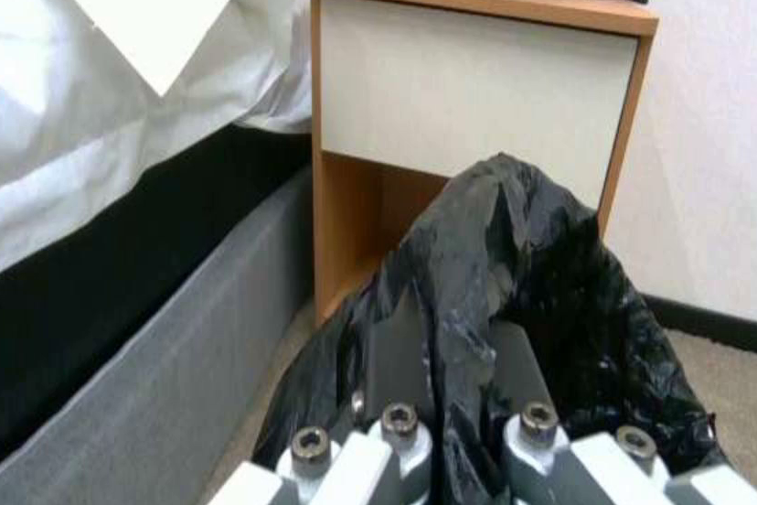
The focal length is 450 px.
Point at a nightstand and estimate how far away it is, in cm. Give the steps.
Location: (437, 80)
Opposite edges: (312, 154), (623, 150)
Size in pixels = √((623 − 312)² + (154 − 150)²) = 311 px
Real size ≈ 40.1 cm
Depth = focal length × real size ÷ size in pixels = 450 × 40.1 ÷ 311 = 58.0 cm
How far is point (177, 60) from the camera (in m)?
0.304
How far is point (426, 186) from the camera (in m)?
0.952
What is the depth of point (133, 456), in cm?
43.4
